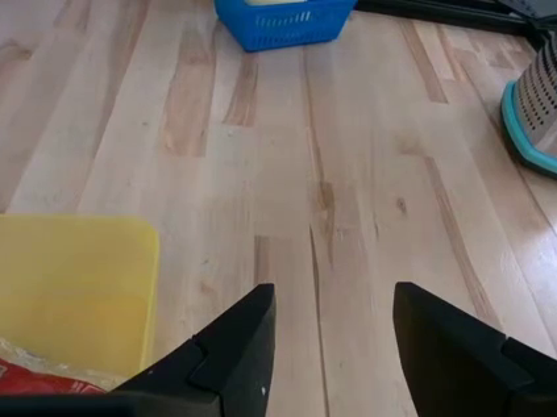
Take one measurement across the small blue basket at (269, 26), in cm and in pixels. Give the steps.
Actual span ≈ 13.6 cm
Edge pixels: (227, 25), (343, 25)
Span in the image = 343 − 227 = 116 px
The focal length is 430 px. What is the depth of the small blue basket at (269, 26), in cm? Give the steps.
Distance from the camera = focal length × actual span ÷ span in the image = 430 × 13.6 ÷ 116 = 50.4 cm
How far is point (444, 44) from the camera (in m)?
0.58
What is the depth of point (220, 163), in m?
0.37
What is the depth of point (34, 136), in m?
0.35
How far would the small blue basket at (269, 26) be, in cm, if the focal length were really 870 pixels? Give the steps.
Distance from the camera = focal length × actual span ÷ span in the image = 870 × 13.6 ÷ 116 = 102.0 cm
